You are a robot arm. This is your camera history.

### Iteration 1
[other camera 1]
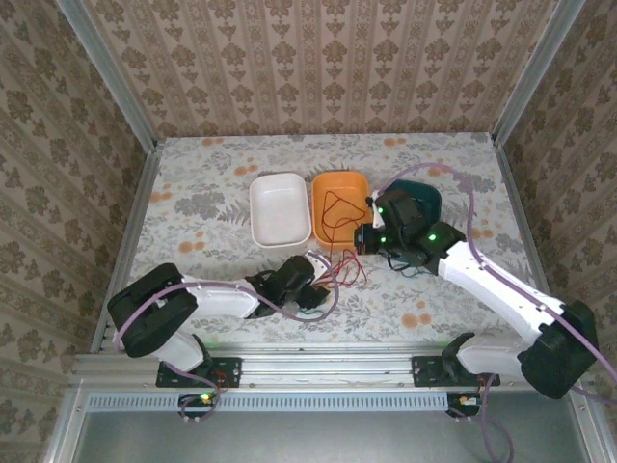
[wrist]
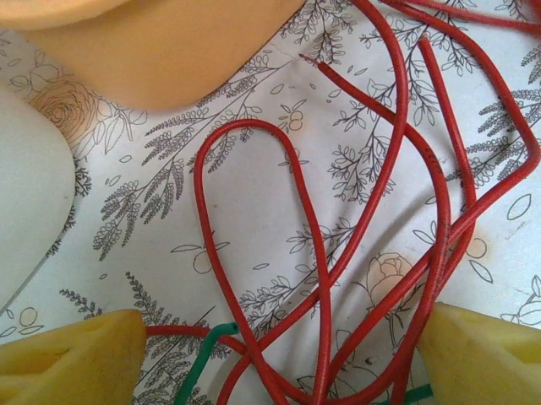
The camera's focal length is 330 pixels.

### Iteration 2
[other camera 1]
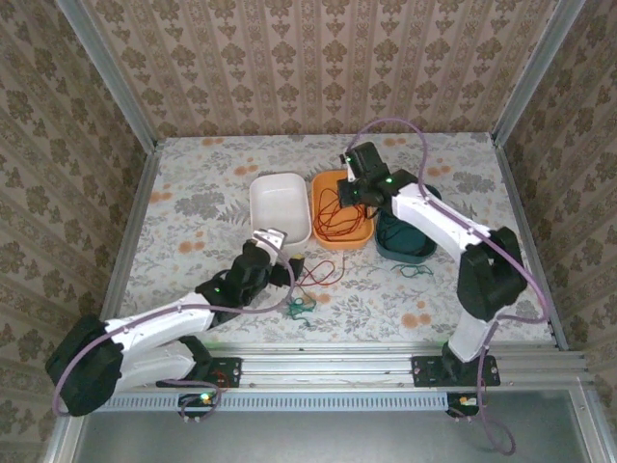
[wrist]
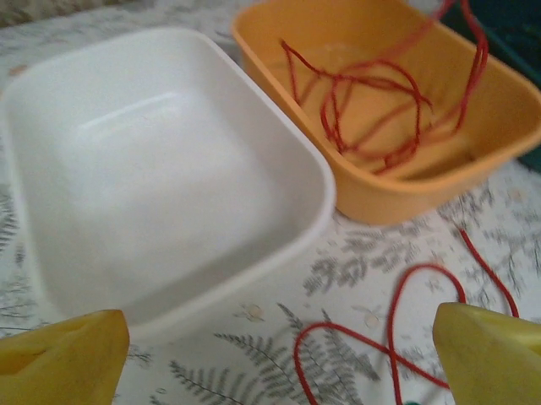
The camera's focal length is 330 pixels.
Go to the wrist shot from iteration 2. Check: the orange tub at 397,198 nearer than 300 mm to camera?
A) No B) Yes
B
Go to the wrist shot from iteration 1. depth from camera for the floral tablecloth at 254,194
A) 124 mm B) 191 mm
A
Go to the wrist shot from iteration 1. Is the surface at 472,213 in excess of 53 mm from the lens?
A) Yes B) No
A
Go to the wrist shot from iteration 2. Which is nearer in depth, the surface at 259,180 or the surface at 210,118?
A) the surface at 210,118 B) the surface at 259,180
B
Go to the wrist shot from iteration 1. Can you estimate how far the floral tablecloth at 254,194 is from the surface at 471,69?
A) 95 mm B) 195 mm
A
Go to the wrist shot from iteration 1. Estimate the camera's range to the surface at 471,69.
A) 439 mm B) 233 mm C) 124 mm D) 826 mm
C
